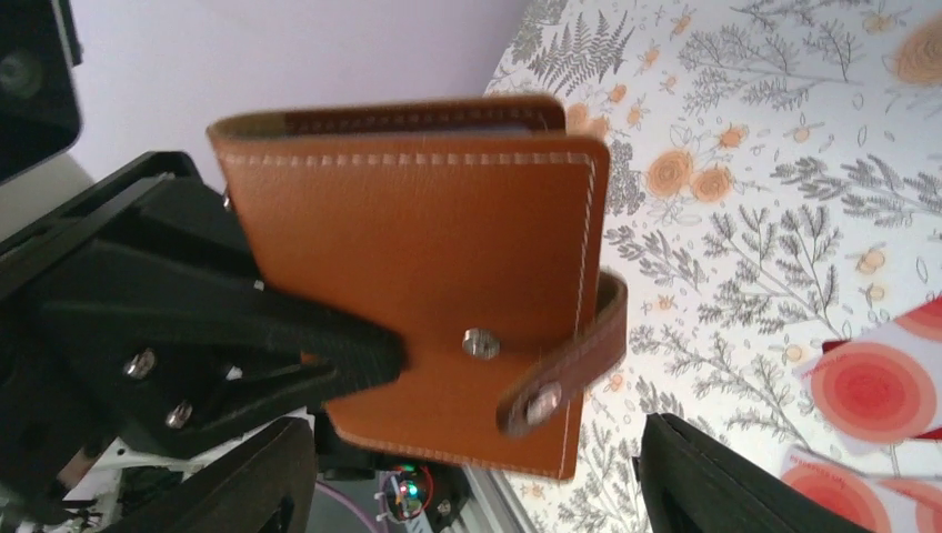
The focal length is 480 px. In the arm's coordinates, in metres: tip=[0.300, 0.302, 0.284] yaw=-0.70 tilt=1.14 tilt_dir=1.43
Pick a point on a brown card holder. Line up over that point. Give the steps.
Brown card holder: pixel (420, 208)
Going straight down, the gripper lands at: (505, 442)
Gap right in the image ≈ 0.008 m (as if seen from straight overhead; perspective puts the point's pixel left of the landing spot)
Gap up in the image ≈ 0.041 m
Image right, in the arm's axes = (cos(yaw), sin(yaw)) = (cos(-0.70), sin(-0.70)) = (0.765, -0.644)
Image up, in the arm's axes = (-sin(yaw), cos(yaw)) = (0.644, 0.765)
Move = gap right × image right + gap up × image up = 0.008 × (0.765, -0.644) + 0.041 × (0.644, 0.765) = (0.033, 0.026) m
Target = tip + move = (0.300, 0.302) + (0.033, 0.026) = (0.333, 0.328) m
Distance to move = √(0.033² + 0.026²) = 0.042 m
Lined up before moving (within 0.02 m)? 0.042 ≥ 0.02, so no
